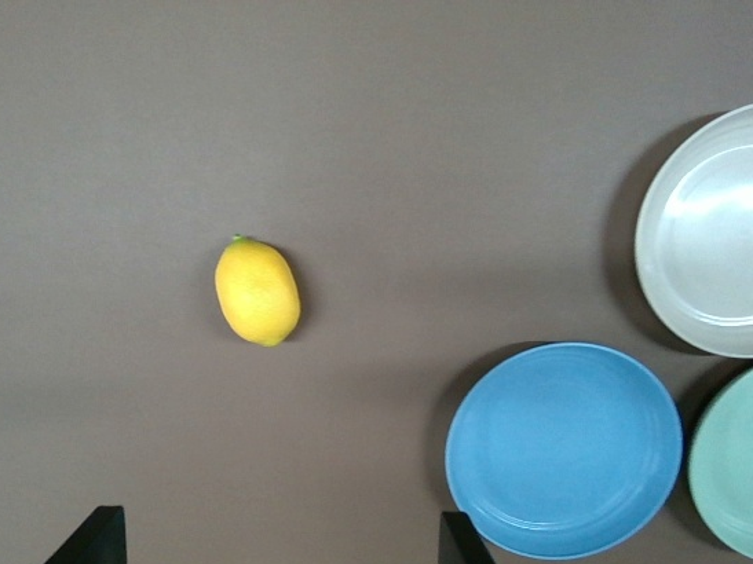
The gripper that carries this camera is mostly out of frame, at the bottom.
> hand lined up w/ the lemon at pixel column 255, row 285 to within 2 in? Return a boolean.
false
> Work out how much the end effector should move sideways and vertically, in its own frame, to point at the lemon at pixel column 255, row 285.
Left: 3.7 cm, up: 7.9 cm.
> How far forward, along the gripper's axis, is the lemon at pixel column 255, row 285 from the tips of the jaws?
24.8 cm.
